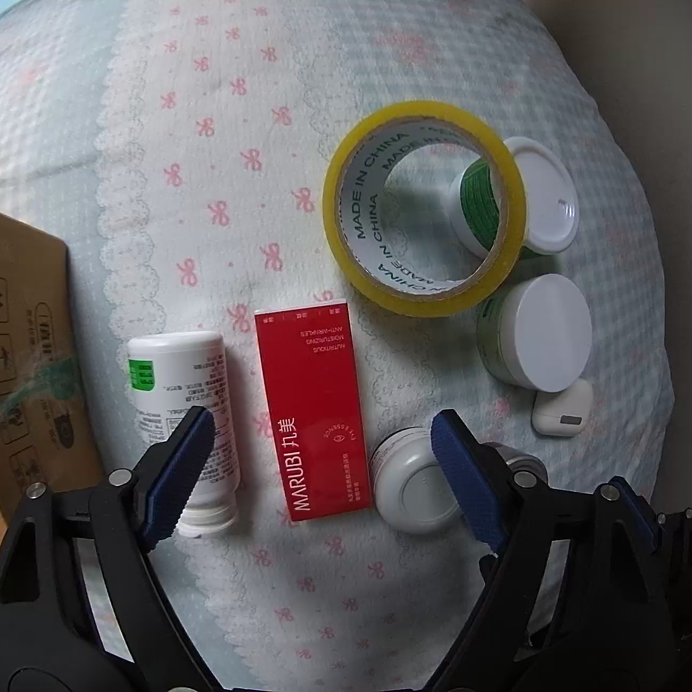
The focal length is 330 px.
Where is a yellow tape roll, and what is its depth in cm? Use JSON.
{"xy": [396, 131], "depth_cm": 12.6}
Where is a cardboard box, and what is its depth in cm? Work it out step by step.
Pixel: (304, 344)
Opposite edges: (270, 417), (359, 405)
Span in the image = √((359 - 270)² + (417 - 405)²) = 90 px
Physical span ≈ 4.0 cm
Depth = focal length · physical span / span in the image = 330 · 4.0 / 90 = 14.7 cm
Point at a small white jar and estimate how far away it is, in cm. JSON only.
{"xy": [535, 330], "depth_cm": 15.2}
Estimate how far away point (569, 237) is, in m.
0.142
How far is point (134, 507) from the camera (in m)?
0.062
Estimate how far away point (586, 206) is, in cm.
19.6
